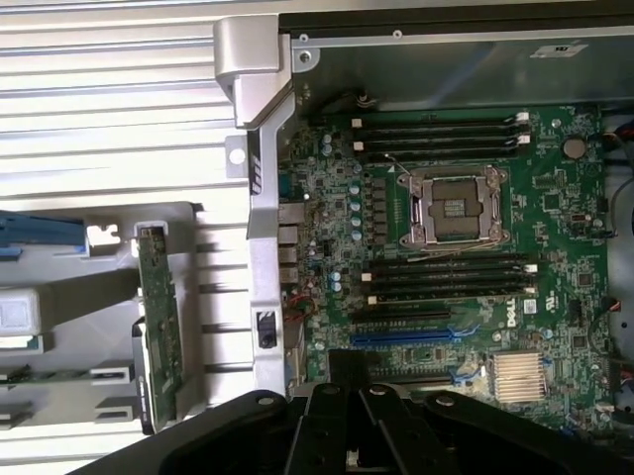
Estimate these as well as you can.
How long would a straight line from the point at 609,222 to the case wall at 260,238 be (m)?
Measured in 3D, the distance from the point at 609,222 to the case wall at 260,238 is 0.338 m.
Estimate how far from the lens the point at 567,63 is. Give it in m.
The depth of the point at 567,63 is 0.266 m.
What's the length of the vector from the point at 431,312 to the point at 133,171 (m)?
The actual distance between the point at 431,312 and the point at 133,171 is close to 0.311 m.
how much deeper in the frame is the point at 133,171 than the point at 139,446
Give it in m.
The extra depth of the point at 133,171 over the point at 139,446 is 0.291 m.
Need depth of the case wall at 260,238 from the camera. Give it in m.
The range from the camera to the case wall at 260,238 is 0.206 m.
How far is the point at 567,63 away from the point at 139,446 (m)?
The vector from the point at 567,63 to the point at 139,446 has a length of 0.325 m.
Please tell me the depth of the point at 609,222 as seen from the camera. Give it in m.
The point at 609,222 sits 0.359 m from the camera.
